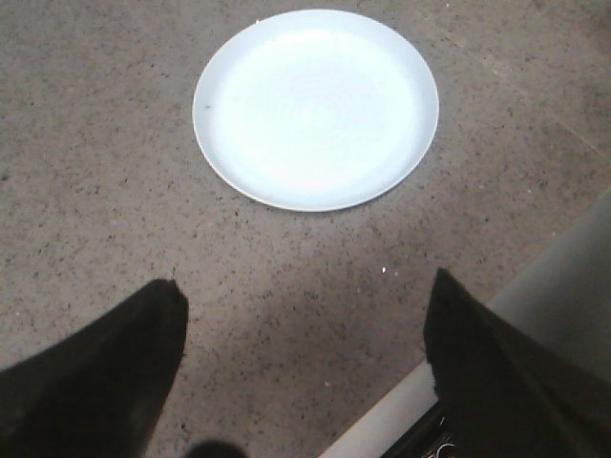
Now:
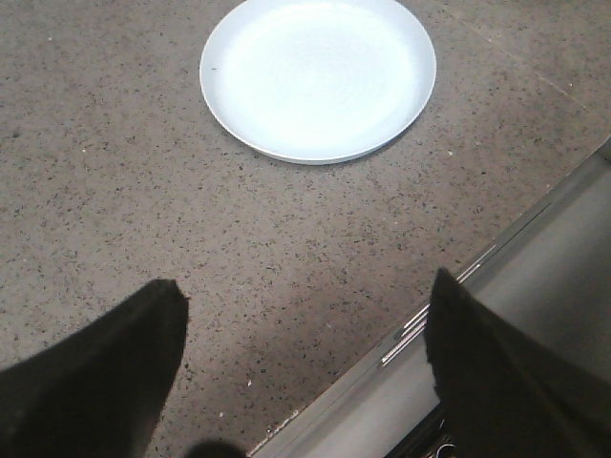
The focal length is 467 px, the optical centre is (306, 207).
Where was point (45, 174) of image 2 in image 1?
[35, 220]
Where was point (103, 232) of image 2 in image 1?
[96, 283]
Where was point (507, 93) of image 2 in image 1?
[513, 131]
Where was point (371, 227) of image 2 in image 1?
[371, 278]
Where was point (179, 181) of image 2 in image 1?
[174, 228]
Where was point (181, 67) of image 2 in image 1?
[174, 102]
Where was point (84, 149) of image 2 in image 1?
[75, 193]
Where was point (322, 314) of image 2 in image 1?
[320, 374]
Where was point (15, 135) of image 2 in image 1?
[4, 177]
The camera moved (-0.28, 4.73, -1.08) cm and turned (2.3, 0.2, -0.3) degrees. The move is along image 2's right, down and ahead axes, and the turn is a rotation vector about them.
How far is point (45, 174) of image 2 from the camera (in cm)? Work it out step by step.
In image 1: (35, 220)
Lens distortion: small
Corrected for the turn = (35, 220) rotated by (-2.3, -0.2, 0.3) degrees = (32, 237)
Disparity in y = 237 - 174 = 63 px
Pixels from centre = 237 - 207 = 30 px
Depth = (focal length · move down - pixels from centre · move ahead) / disparity = (467 · 4.73 - 30 · (-1.08)) / 63 = (2208.91 - (-32.4)) / 63 = 2241.31 / 63 = 35.6 cm
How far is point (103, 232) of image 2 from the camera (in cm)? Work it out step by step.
In image 1: (96, 283)
Lens distortion: small
Corrected for the turn = (96, 283) rotated by (-2.3, -0.2, 0.3) degrees = (92, 301)
Disparity in y = 301 - 232 = 69 px
Pixels from centre = 301 - 207 = 94 px
Depth = (focal length · move down - pixels from centre · move ahead) / disparity = (467 · 4.73 - 94 · (-1.08)) / 69 = (2208.91 - (-101.52)) / 69 = 2310.43 / 69 = 33.5 cm
